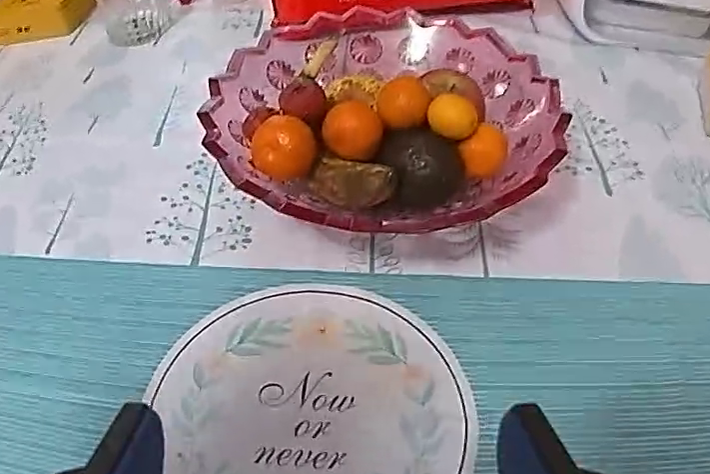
> In a Ken Burns effect going from the yellow tissue pack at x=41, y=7 to the smaller orange at x=353, y=129, does the view drift right or left?
right
> If two balls were rolled at equal speed straight from the camera, one to the yellow tissue pack and one to the smaller orange at x=353, y=129, which object would be hit later, the yellow tissue pack or the smaller orange at x=353, y=129?
the yellow tissue pack
> Which edge should a side-to-side scan start from, left or right, if the smaller orange at x=353, y=129 is meant to come ahead of the yellow tissue pack?
right
> If a lamp at the camera lit two equally pale objects, which would get less light, the yellow tissue pack or the large orange at x=286, y=143?
the yellow tissue pack
